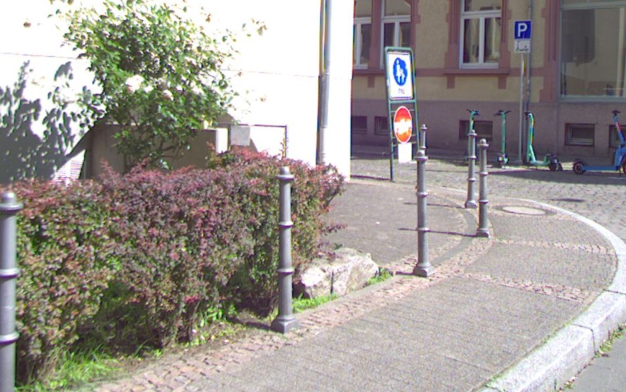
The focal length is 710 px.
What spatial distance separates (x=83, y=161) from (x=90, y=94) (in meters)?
2.59

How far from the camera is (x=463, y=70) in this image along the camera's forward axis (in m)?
18.3

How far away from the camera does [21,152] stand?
656 centimetres

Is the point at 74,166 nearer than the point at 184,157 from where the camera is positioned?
No

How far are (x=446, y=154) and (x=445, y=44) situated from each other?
313 centimetres

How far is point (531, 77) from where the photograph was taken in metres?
17.2

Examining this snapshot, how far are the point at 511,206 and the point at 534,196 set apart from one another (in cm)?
243

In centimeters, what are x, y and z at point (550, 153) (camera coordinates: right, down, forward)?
(486, -85, 1454)

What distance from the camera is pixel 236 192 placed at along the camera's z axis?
156 inches

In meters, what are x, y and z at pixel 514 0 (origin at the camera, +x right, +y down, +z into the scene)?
(5.04, -4.68, 17.36)

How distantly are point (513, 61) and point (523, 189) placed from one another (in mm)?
7126

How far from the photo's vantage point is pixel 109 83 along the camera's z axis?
5158 millimetres

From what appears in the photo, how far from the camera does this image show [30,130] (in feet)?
21.7

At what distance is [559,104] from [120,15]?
43.8 ft

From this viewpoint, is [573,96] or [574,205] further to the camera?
[573,96]

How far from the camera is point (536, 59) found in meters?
17.2

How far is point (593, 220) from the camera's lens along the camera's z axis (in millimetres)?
8121

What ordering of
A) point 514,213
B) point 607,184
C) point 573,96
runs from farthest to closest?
point 573,96
point 607,184
point 514,213

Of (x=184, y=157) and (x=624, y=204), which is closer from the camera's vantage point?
(x=184, y=157)

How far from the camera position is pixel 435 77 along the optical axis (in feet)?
61.8

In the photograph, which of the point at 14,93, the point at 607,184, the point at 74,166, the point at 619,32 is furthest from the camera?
the point at 619,32

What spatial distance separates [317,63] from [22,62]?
4570 mm

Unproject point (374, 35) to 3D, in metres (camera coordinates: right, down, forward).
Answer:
(1.76, -4.38, 19.89)
